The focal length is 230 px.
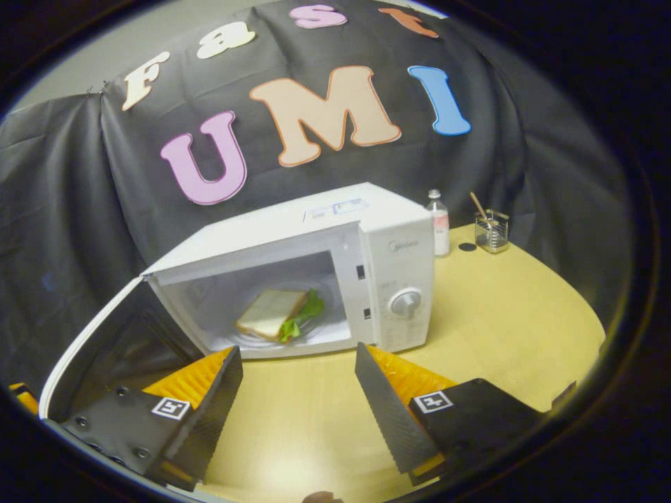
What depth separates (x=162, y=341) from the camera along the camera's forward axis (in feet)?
0.778

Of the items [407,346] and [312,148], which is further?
[312,148]

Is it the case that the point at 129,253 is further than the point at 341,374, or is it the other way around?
the point at 129,253

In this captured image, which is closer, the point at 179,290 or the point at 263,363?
the point at 179,290

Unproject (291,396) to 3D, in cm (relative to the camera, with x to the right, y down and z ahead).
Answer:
(-5.7, 25.9, 27.8)

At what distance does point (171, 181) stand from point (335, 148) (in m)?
0.551

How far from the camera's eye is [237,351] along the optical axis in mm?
128

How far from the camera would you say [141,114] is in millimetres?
425

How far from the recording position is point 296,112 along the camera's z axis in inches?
20.09

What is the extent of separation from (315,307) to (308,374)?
0.483 feet

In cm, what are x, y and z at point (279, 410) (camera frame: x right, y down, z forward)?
(-7.1, 27.5, 25.1)

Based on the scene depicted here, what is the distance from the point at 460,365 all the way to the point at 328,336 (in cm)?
23.8

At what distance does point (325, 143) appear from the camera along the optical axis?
1.850 ft

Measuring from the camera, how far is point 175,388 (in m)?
0.069

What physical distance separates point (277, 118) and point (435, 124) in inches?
18.96

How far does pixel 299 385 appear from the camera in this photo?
0.300 metres

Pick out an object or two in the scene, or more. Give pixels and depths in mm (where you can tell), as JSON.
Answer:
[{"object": "bottle", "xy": [439, 223], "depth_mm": 542}, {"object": "sandwich", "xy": [276, 314], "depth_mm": 397}, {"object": "white microwave", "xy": [398, 237], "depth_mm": 235}, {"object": "glass holder", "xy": [491, 230]}]

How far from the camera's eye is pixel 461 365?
27.3 cm
